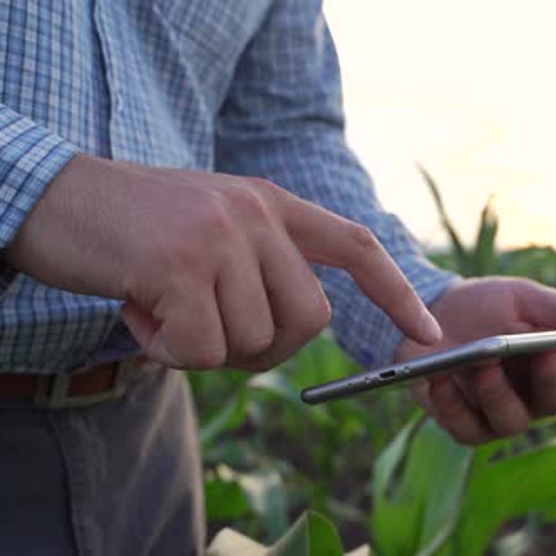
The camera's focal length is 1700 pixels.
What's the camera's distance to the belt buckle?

34.5 inches

